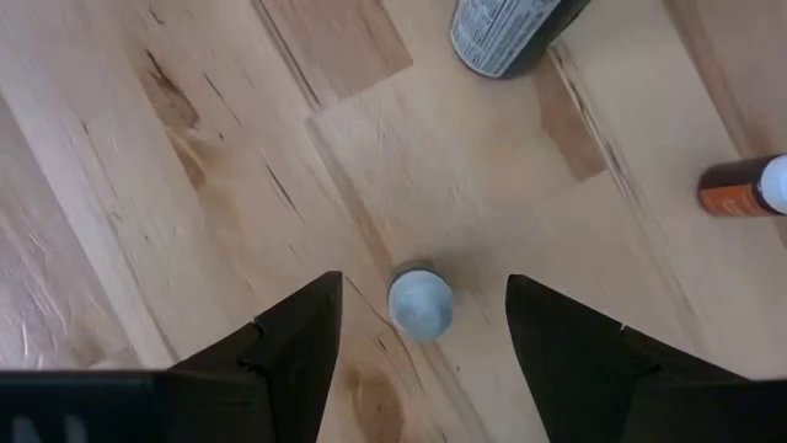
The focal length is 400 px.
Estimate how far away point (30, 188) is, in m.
0.136
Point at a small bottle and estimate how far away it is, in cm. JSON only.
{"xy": [742, 191], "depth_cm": 12.0}
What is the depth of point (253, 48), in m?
0.137
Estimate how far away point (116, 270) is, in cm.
13.6
